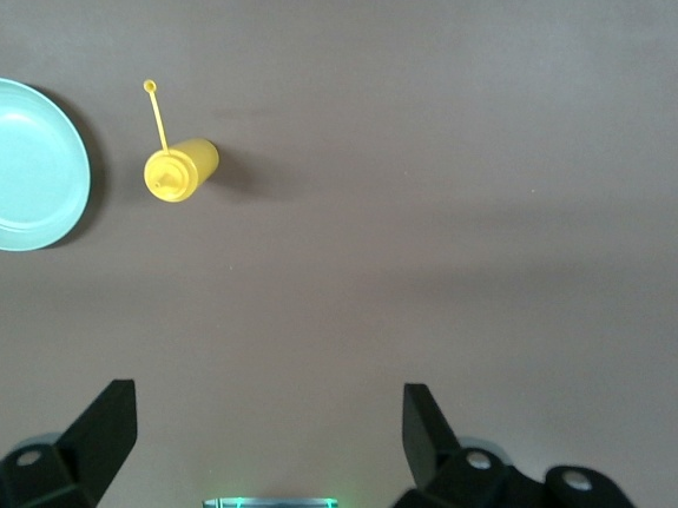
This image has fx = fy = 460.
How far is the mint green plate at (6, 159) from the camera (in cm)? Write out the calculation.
True size ≈ 19.7 cm
Edge pixels: (7, 79), (7, 249)
Apparent size = 249 − 79 = 170 px
Depth = focal length × true size / apparent size = 460 × 19.7 / 170 = 53.3 cm
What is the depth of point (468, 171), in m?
0.540
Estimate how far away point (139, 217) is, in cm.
55.8
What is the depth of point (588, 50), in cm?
50.5
